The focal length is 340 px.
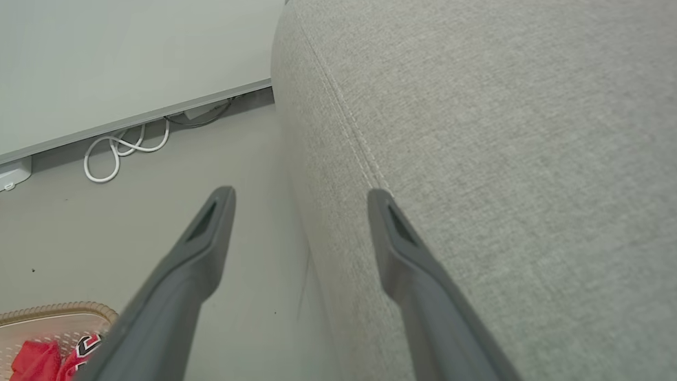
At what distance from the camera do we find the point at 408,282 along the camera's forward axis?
76 millimetres

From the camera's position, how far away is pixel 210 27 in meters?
0.597

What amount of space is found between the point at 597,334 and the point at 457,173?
0.076 meters

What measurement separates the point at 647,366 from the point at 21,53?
2.667 feet

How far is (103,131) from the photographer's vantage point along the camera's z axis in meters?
0.661

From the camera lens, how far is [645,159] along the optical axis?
142 millimetres

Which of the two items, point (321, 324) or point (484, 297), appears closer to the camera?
point (484, 297)

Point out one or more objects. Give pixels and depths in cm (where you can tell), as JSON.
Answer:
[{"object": "seat", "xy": [520, 142], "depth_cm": 15.8}, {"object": "small white box", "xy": [7, 177], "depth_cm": 65.2}, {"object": "white cable", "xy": [121, 148]}, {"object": "basket", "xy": [38, 312], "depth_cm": 31.6}]

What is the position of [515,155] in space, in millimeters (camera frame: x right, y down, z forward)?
(77, -15, 154)

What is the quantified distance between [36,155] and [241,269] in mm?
653

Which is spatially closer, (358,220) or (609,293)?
(609,293)

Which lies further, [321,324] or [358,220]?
[321,324]

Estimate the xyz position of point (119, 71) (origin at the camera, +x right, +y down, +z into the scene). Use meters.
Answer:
(-0.420, -0.228, 0.591)

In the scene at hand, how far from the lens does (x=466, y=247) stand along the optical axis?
0.461ft

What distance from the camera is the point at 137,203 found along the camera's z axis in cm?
61.1

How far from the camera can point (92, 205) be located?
0.615 metres

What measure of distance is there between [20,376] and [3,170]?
590mm

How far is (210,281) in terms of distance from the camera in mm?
82
